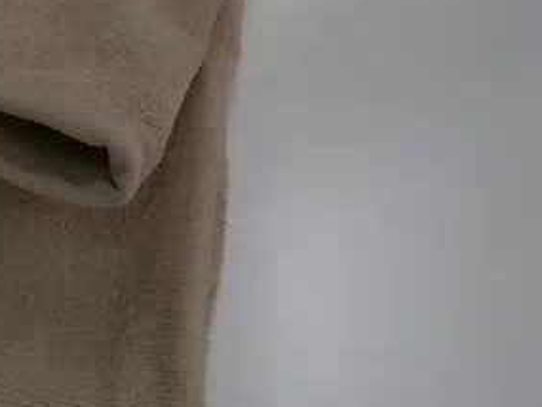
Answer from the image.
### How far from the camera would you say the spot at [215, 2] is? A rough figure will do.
35cm

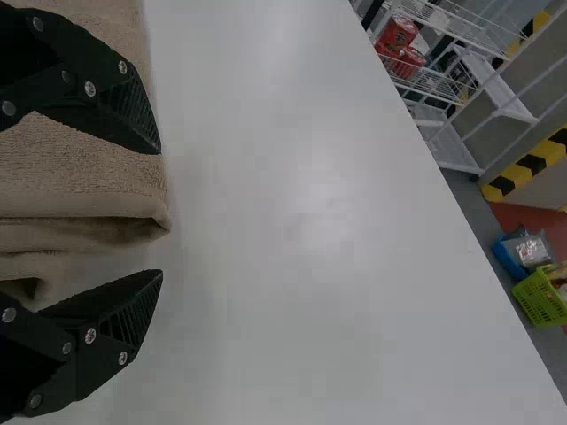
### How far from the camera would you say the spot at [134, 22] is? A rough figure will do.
32cm

